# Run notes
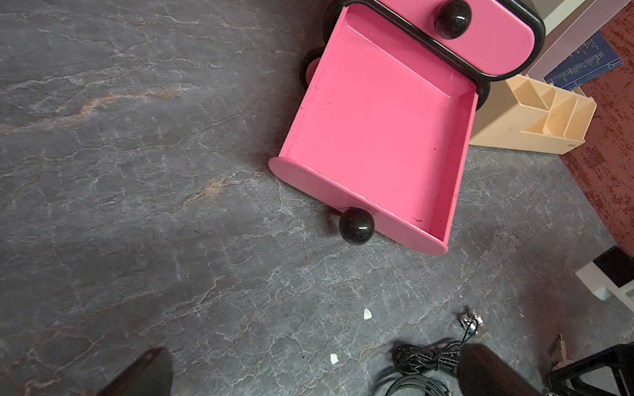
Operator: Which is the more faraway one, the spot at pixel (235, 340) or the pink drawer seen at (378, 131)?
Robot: the pink drawer seen at (378, 131)
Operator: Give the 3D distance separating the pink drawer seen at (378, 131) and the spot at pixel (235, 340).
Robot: about 220 mm
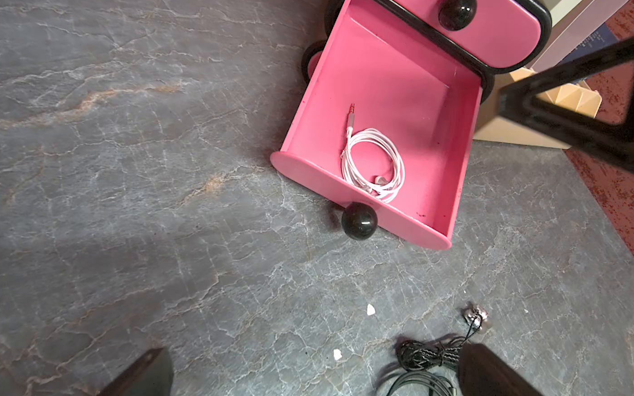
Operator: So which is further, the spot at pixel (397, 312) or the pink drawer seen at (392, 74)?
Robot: the pink drawer seen at (392, 74)
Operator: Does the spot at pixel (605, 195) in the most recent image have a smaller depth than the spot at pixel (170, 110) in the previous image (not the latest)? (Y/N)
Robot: N
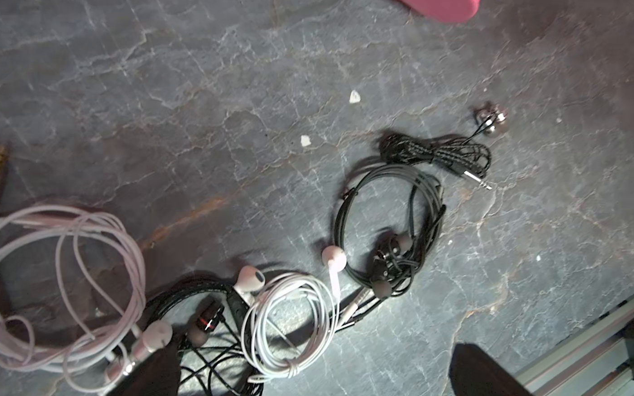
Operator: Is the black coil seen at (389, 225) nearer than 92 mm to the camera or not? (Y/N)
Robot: N
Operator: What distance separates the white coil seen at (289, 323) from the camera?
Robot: about 194 mm
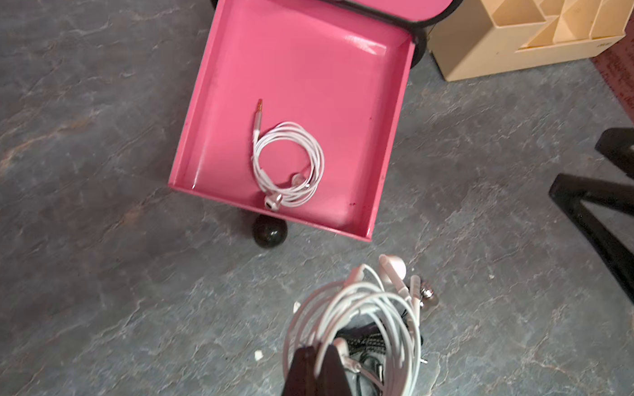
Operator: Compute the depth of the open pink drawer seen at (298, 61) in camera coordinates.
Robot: about 285 mm
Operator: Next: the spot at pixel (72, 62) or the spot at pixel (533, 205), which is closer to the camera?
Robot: the spot at pixel (72, 62)
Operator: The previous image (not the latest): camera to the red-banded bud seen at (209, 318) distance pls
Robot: about 168 mm
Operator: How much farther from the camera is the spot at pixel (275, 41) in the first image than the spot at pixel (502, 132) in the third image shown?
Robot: 128 mm
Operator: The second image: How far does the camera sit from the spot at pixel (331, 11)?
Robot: about 287 mm
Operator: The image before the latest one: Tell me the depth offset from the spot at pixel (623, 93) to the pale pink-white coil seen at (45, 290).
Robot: about -178 mm
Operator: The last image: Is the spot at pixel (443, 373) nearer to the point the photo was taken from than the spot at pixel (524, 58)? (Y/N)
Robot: Y
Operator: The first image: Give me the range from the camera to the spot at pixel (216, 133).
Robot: about 286 mm
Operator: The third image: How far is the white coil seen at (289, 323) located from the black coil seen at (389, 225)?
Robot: about 94 mm
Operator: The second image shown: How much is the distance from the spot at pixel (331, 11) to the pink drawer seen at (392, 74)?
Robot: about 89 mm
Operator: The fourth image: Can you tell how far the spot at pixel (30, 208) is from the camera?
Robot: about 257 mm
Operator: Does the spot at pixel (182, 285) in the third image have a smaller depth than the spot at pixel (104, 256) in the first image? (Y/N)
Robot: Y
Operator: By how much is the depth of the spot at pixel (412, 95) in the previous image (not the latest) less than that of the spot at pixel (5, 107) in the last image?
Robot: 45 mm
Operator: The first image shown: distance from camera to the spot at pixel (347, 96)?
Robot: about 305 mm
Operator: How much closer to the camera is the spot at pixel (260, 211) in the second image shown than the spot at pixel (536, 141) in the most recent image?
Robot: 157 mm
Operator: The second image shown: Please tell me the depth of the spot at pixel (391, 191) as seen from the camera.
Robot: about 281 mm
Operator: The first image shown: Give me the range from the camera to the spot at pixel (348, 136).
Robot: about 297 mm
